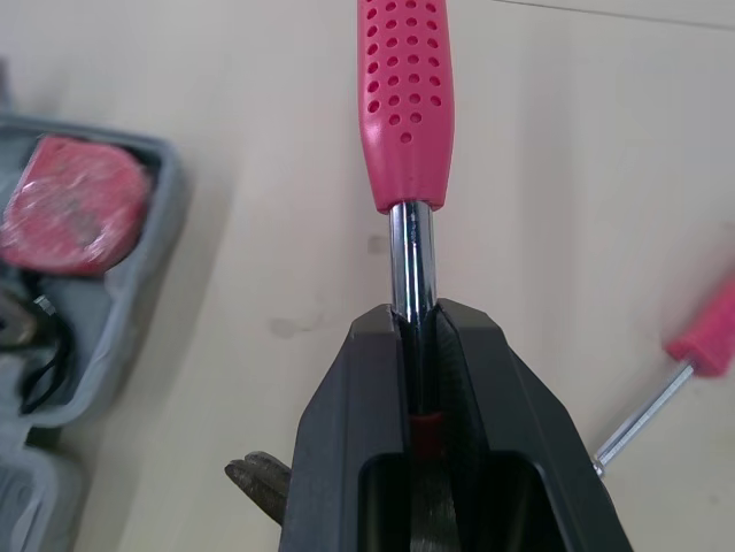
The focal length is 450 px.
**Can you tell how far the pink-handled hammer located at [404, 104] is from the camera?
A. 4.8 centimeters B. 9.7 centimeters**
B

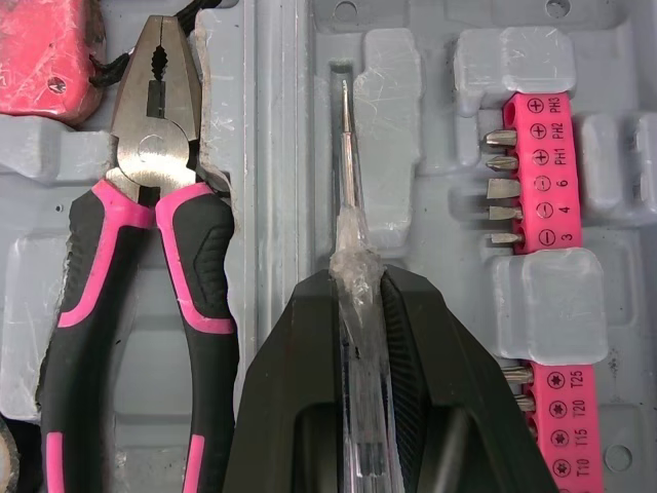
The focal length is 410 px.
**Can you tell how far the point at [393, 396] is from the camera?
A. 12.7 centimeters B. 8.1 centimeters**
B

